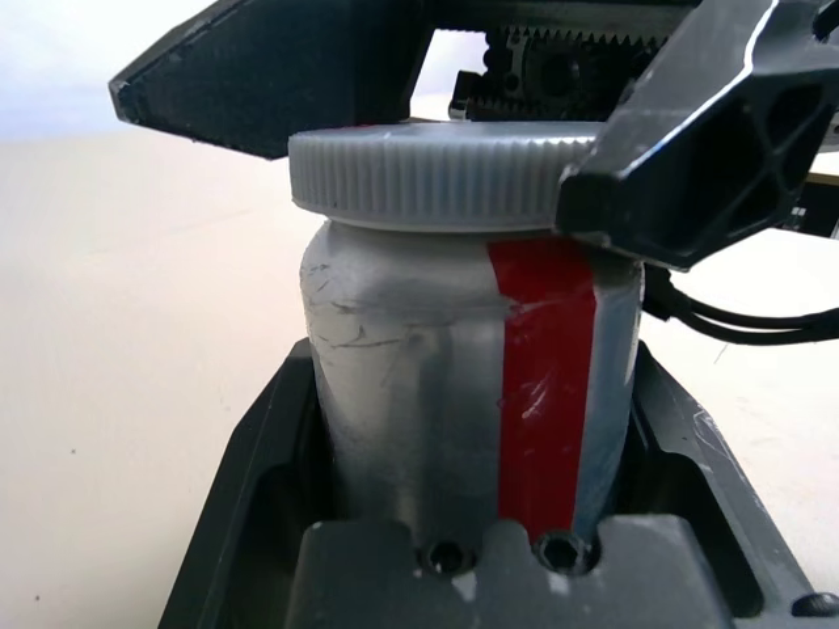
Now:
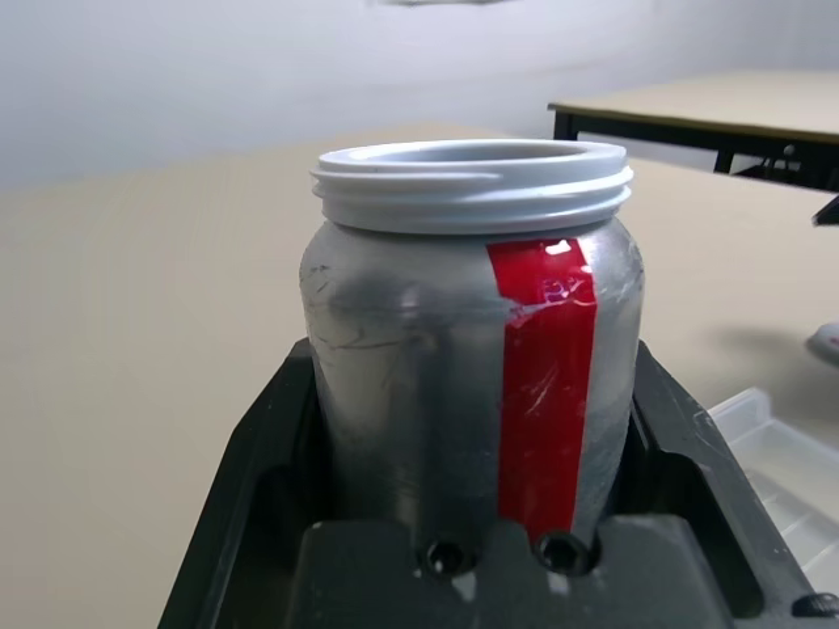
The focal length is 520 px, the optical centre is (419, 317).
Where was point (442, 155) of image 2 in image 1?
moved
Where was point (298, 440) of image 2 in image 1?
on the gripper
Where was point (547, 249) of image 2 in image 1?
moved
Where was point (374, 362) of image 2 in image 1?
moved
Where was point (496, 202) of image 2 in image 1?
moved
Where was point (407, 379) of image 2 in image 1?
moved
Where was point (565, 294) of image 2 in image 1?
moved
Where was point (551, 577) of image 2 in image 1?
on the gripper
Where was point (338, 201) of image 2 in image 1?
moved
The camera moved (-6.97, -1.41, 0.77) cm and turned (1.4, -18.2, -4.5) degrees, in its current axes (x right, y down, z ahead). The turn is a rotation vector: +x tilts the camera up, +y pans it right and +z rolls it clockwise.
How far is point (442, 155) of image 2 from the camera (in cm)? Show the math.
In image 1: it moved, so can't triangulate
Estimated depth ≈ 10.0 cm
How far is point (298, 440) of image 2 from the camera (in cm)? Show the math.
In image 1: it moves with the camera, so can't triangulate
Estimated depth ≈ 8.4 cm
